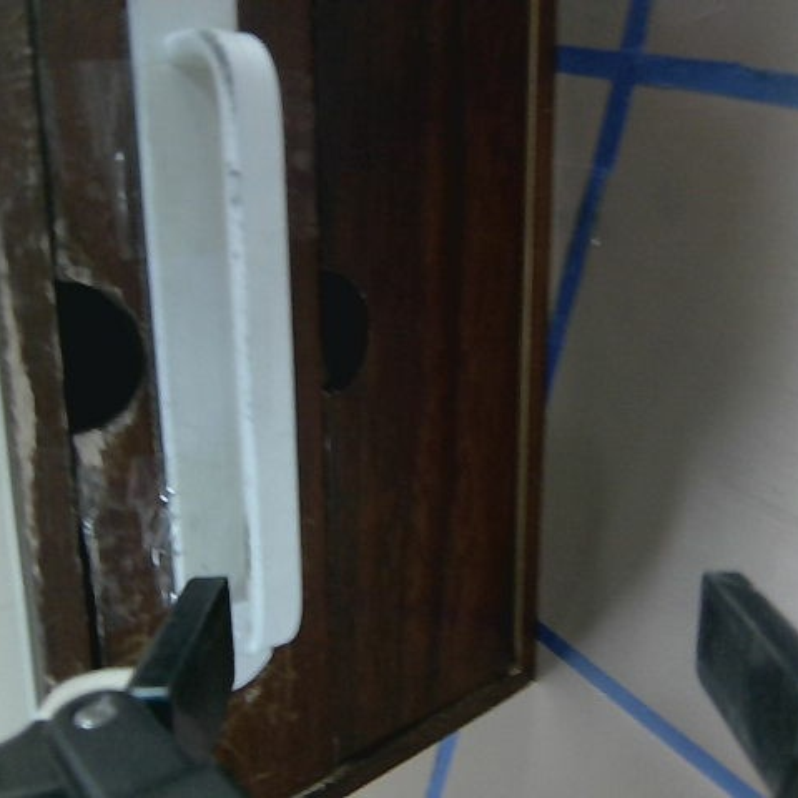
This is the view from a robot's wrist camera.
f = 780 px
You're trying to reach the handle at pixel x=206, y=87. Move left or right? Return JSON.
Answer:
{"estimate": "left"}
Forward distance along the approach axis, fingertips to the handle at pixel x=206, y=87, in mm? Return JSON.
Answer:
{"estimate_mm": 57}
